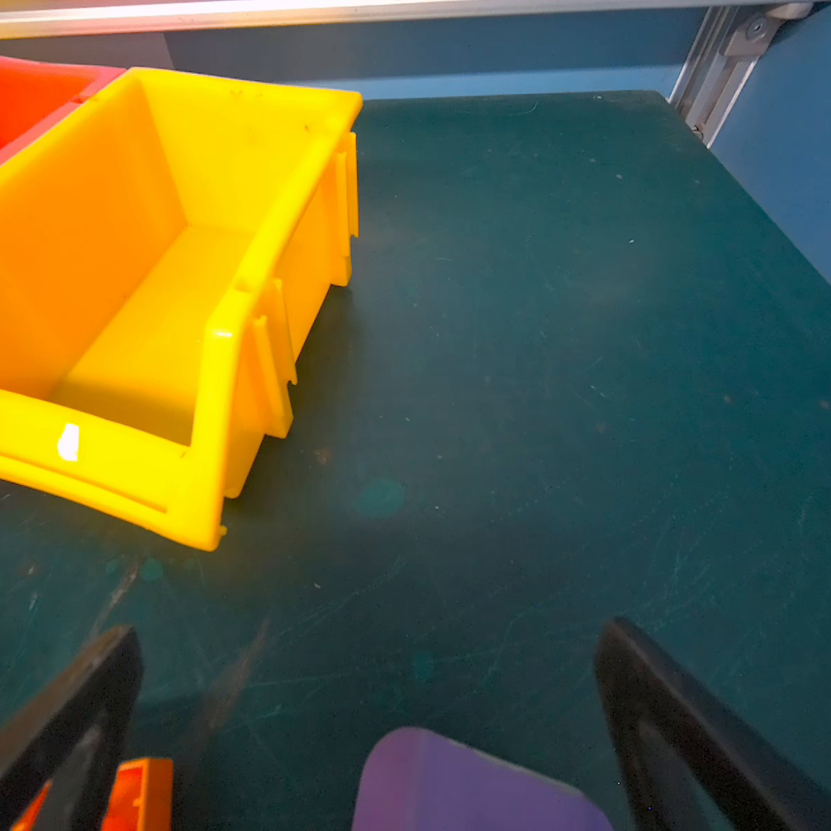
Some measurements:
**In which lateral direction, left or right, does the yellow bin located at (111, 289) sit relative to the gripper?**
Hmm, left.

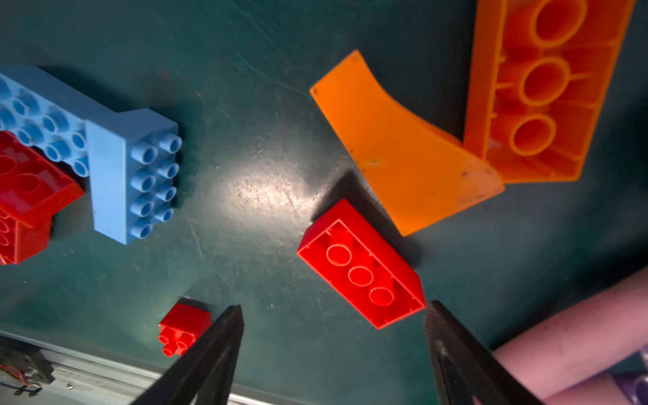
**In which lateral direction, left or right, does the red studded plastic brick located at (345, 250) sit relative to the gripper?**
Hmm, right.

